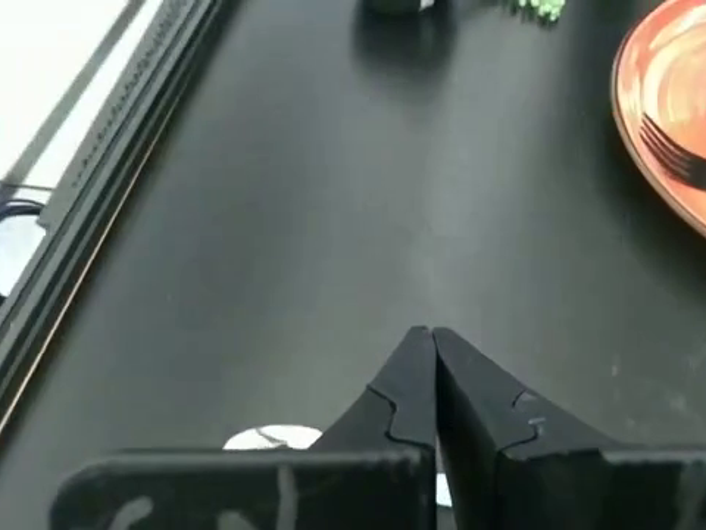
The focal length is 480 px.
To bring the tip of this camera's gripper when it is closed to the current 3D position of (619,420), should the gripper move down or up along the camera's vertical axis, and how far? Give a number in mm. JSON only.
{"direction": "down", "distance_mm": 57}

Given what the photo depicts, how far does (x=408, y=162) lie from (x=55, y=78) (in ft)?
6.545

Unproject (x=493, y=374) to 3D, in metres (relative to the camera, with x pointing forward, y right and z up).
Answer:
(0.079, 0.024, -0.019)

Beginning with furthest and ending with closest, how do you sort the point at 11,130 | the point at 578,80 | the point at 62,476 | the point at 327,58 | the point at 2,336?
the point at 11,130 → the point at 327,58 → the point at 578,80 → the point at 2,336 → the point at 62,476

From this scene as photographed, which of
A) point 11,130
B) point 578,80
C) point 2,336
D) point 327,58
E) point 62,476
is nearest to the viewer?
point 62,476

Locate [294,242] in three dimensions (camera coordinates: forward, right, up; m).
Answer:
(0.300, -0.035, 0.014)

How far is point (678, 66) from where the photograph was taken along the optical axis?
29.8 centimetres

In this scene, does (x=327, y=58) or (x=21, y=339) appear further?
(x=327, y=58)

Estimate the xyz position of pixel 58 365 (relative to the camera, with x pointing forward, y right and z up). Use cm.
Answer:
(28.3, -16.8, -5.8)

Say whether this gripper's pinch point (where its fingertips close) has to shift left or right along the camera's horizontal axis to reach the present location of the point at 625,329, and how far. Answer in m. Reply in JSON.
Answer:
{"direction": "right", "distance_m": 0.128}

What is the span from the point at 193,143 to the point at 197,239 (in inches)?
3.30

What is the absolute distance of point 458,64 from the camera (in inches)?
14.00

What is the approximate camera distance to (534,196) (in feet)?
0.954

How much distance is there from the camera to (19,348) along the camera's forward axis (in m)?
0.284

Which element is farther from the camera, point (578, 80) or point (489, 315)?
point (578, 80)

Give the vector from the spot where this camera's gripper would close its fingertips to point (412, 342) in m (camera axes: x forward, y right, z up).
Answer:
(-0.014, -0.007, 0.005)

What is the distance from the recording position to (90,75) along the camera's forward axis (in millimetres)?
1829

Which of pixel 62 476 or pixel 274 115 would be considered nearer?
pixel 62 476

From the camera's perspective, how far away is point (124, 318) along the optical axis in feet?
0.959

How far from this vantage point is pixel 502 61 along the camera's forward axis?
351mm

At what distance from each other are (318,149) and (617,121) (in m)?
0.194

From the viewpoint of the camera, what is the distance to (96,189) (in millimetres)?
321

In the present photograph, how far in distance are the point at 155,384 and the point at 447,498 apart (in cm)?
16.6

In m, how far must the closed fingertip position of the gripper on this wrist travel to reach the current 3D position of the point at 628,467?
0.075

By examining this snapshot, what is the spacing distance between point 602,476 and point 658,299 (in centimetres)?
25.9

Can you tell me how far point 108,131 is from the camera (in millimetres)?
357

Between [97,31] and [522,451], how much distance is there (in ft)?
7.743
